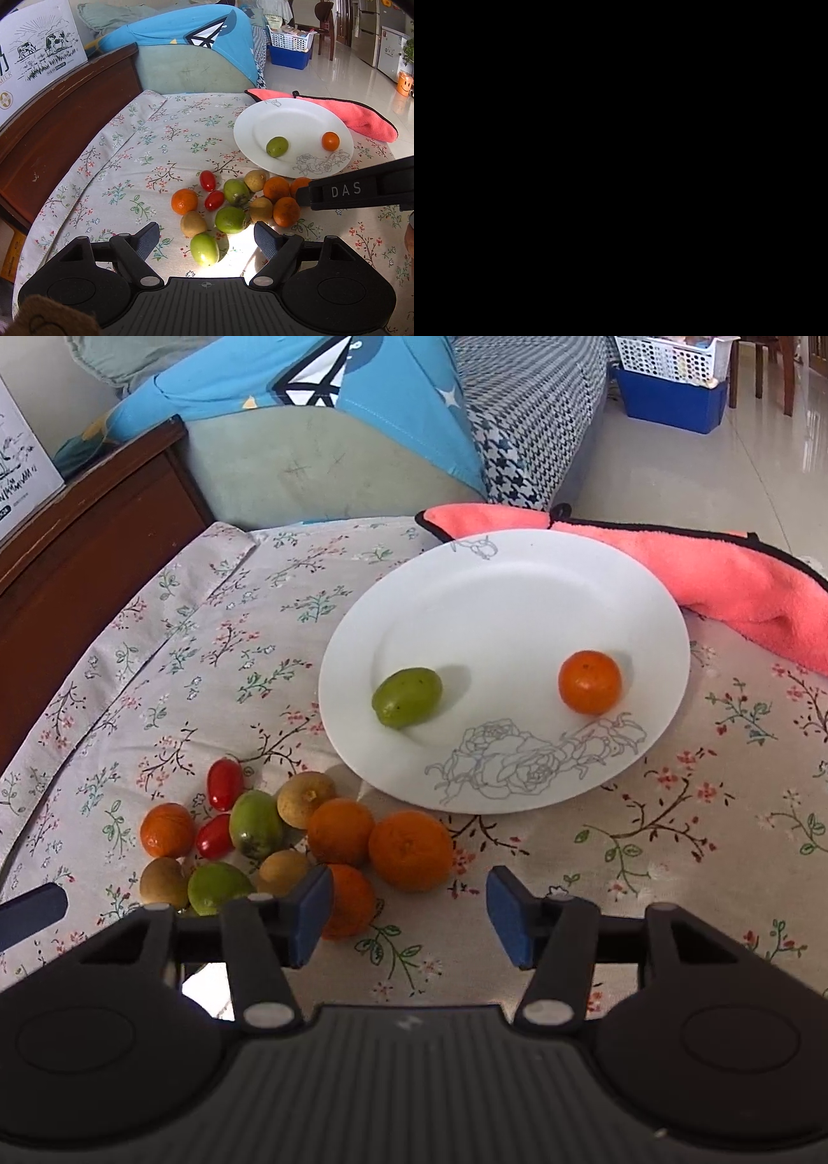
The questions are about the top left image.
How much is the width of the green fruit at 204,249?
Approximately 2.7 centimetres.

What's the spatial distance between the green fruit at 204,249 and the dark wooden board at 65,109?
Approximately 32.3 centimetres.

